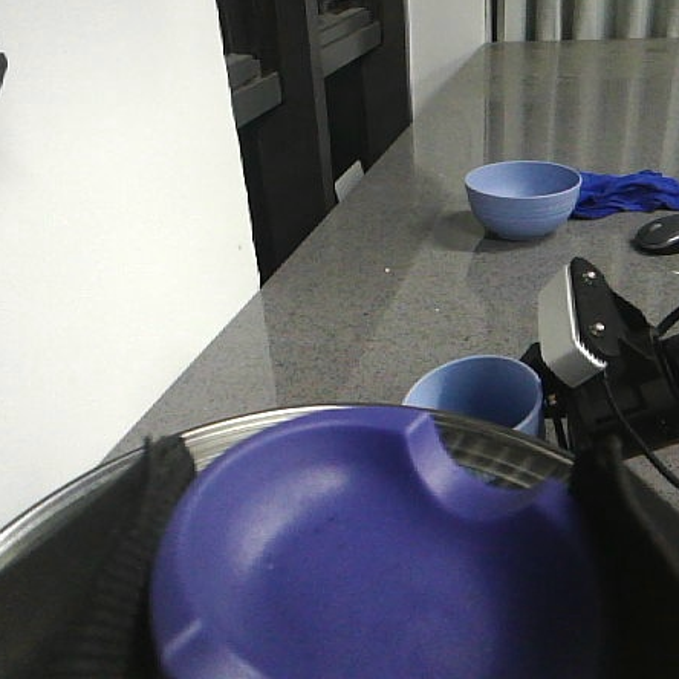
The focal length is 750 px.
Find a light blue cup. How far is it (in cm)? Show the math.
Location: (470, 395)
Endpoints: (426, 373), (542, 402)
Span in pixels = √((542 - 426)² + (402 - 373)²) = 120 px
Physical span ≈ 7.3 cm
Depth = focal length · physical span / span in pixels = 750 · 7.3 / 120 = 45.6 cm
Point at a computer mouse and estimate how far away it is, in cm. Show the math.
Location: (675, 230)
Endpoints: (672, 214), (677, 253)
Span in pixels = √((677 - 672)² + (253 - 214)²) = 39 px
Physical span ≈ 4.8 cm
Depth = focal length · physical span / span in pixels = 750 · 4.8 / 39 = 92.3 cm
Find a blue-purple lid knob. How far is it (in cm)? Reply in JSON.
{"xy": [357, 543], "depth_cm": 9.2}
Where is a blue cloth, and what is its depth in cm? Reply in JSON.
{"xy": [638, 191], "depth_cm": 101.0}
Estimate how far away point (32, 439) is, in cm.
51.2
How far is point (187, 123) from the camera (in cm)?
67.6
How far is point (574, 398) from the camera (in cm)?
42.6
